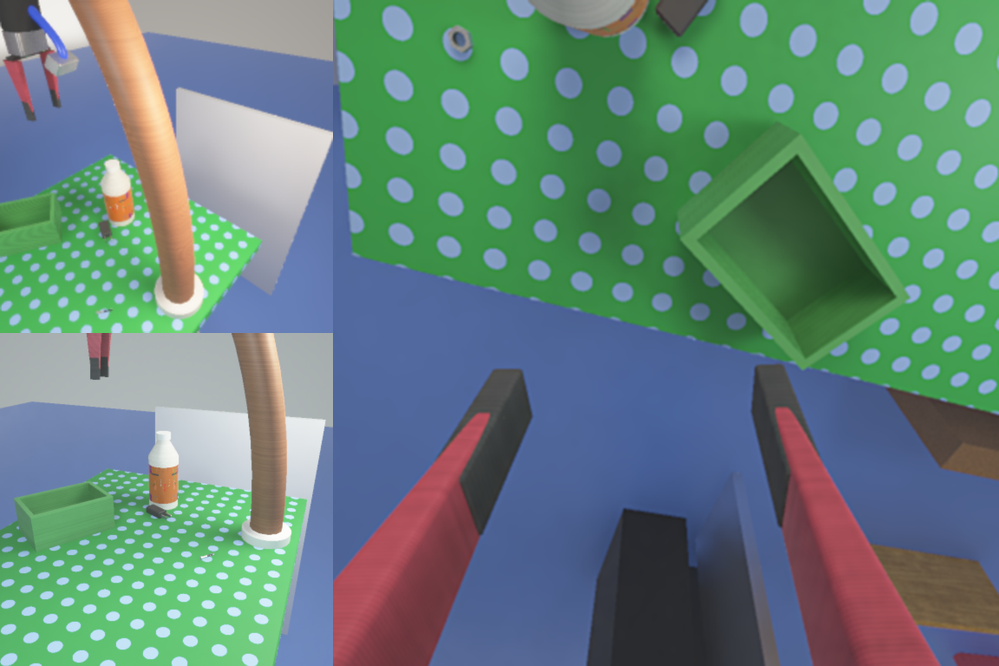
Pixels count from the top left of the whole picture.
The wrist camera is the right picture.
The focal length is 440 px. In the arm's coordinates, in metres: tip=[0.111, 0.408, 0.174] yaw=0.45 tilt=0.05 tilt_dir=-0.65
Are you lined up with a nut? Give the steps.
Nut: at (455, 44)
Going straight down, the gripper lands at: (653, 171)
Error right in the image ≈ -0.127 m
Error up in the image ≈ 0.082 m
Image right, in the arm's axes = (cos(yaw), sin(yaw)) = (cos(0.45), sin(0.45)) = (0.900, 0.435)
Image up, in the arm's axes = (-sin(yaw), cos(yaw)) = (-0.435, 0.900)
Move = error right · image right + error up · image up = -0.127 · (0.900, 0.435) + 0.082 · (-0.435, 0.900) = (-0.150, 0.019) m
Goal = tip + move = (0.111, 0.408) + (-0.150, 0.019) = (-0.039, 0.427) m
Distance to move = √((-0.150)² + 0.019²) = 0.151 m
Lined up (within 0.02 m)? 0.151 ≥ 0.02, so no
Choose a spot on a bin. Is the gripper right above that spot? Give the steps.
Bin: at (790, 248)
Going straight down, the gripper lands at: (653, 171)
Error right in the image ≈ 0.117 m
Error up in the image ≈ -0.063 m
Image right, in the arm's axes = (cos(yaw), sin(yaw)) = (cos(0.45), sin(0.45)) = (0.900, 0.435)
Image up, in the arm's axes = (-sin(yaw), cos(yaw)) = (-0.435, 0.900)
Move = error right · image right + error up · image up = 0.117 · (0.900, 0.435) + (-0.063) · (-0.435, 0.900) = (0.133, -0.006) m
Goal = tip + move = (0.111, 0.408) + (0.133, -0.006) = (0.244, 0.402) m
Distance to move = √(0.133² + (-0.006)²) = 0.133 m
Lined up (within 0.02 m)? 0.133 ≥ 0.02, so no
